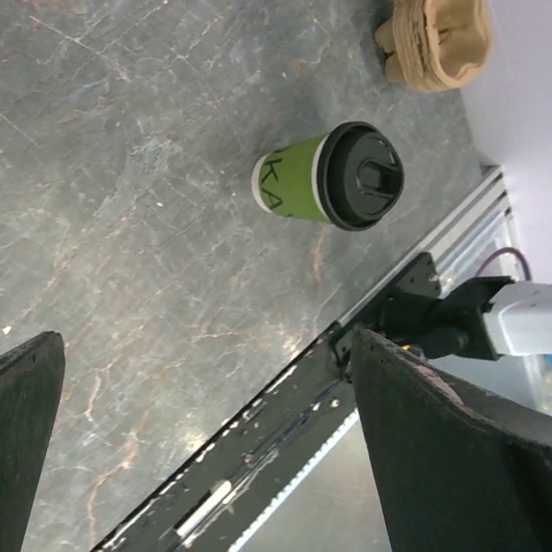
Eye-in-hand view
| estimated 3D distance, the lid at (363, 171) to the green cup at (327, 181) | 3.1 cm |
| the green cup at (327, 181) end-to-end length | 13.0 cm |
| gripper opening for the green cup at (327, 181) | 8.0 cm |
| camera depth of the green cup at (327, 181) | 39.6 cm |
